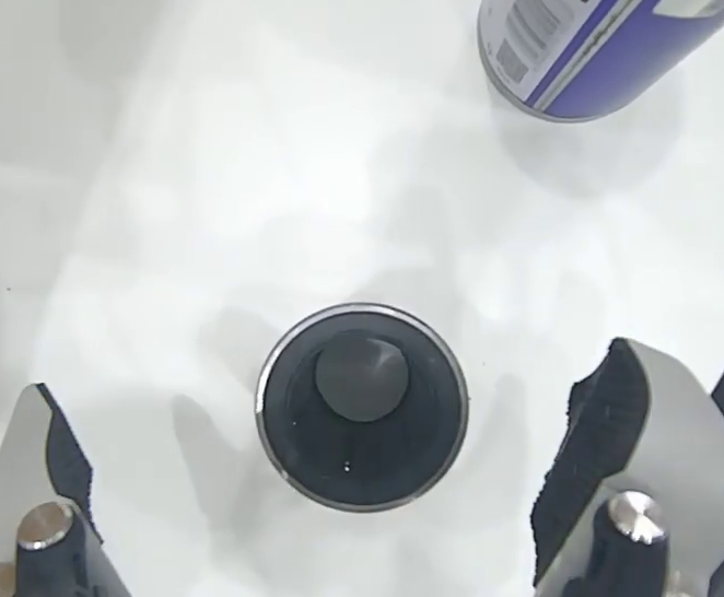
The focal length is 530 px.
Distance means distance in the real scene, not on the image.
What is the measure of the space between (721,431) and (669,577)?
2.5 cm

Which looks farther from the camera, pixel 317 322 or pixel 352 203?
pixel 352 203

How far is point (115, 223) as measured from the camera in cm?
19.6

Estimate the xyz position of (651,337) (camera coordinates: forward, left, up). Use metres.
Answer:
(0.189, -0.103, -0.014)

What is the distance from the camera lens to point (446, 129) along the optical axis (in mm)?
194

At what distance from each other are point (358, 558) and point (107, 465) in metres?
0.104

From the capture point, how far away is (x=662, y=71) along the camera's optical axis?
0.507 ft

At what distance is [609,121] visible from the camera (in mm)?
193

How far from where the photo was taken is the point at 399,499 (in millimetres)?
123

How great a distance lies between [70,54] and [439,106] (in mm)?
139

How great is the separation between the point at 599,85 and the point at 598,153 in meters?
0.036

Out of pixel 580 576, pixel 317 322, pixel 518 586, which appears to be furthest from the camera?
pixel 518 586

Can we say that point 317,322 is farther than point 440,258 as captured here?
No

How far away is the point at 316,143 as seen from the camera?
0.640ft

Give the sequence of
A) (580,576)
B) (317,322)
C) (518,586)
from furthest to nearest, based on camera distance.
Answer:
(518,586) → (317,322) → (580,576)

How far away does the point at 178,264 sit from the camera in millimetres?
195

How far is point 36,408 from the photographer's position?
9.6cm

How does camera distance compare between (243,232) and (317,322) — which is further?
(243,232)

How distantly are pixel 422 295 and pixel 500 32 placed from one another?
8.8 centimetres

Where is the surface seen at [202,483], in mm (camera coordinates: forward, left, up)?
(192, 63, -72)

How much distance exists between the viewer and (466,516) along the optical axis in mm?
189

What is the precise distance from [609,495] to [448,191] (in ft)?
0.440

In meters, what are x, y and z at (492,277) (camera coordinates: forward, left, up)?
(0.192, -0.045, 0.007)
